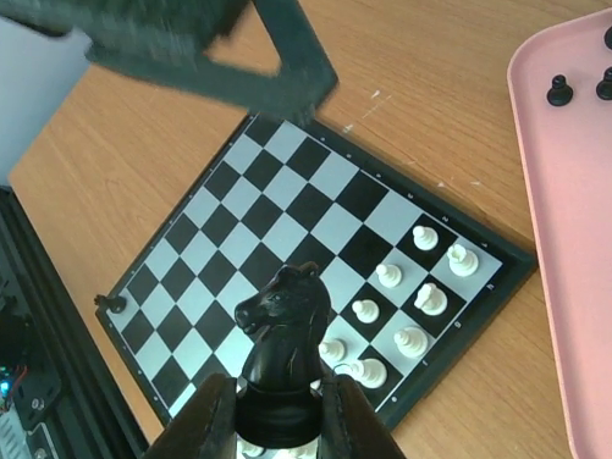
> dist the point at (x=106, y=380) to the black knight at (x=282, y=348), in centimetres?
Roughly 44.0 cm.
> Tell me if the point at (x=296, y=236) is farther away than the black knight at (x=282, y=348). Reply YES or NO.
YES.
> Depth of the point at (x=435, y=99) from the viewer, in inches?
Roughly 15.3 in.
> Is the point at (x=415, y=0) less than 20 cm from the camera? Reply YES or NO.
NO.
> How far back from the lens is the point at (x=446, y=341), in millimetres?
Roughly 311 mm.
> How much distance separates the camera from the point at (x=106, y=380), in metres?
Roughly 0.462 m.
